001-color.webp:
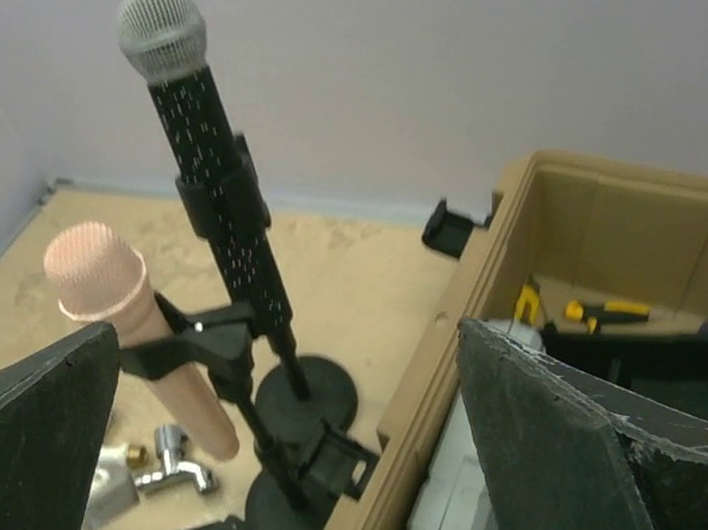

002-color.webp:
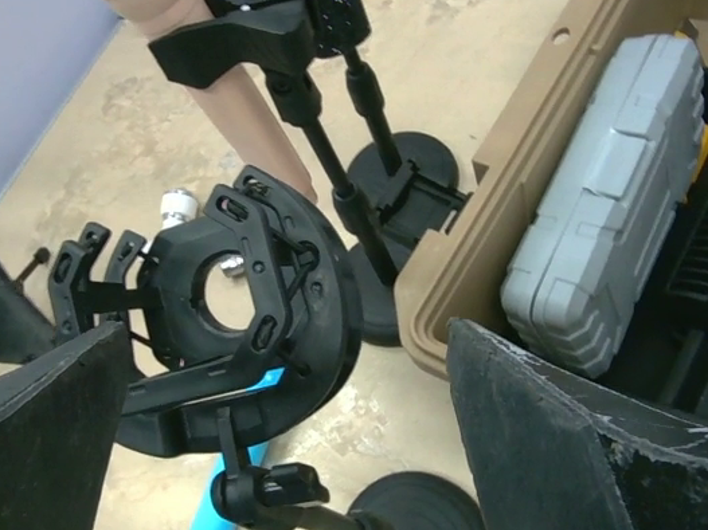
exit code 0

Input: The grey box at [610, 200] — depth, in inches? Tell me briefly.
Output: Estimated at 13.3 in.
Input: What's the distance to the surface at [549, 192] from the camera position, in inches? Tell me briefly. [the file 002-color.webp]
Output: Looks like 14.0 in.
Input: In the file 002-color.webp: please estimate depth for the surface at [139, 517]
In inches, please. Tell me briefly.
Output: That's 19.0 in.
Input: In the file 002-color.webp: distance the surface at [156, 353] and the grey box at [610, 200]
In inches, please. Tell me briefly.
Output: Around 10.1 in, point to point.
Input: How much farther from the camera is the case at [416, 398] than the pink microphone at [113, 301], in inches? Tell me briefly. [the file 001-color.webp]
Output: Around 5.4 in, I think.
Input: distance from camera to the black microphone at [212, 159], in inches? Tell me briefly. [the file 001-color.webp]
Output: Approximately 13.6 in.
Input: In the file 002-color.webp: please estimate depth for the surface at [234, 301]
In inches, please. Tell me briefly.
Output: I'd estimate 22.2 in.
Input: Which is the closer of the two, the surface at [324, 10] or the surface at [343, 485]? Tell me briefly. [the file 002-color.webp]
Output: I'd say the surface at [324, 10].
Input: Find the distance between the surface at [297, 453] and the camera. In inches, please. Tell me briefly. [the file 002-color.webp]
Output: Estimated at 18.6 in.
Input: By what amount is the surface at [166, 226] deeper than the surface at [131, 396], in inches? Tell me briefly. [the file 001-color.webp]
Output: Around 7.4 in deeper.
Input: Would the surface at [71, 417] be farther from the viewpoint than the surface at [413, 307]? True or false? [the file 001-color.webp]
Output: false
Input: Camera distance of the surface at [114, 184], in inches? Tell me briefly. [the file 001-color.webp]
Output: It's about 36.5 in away.
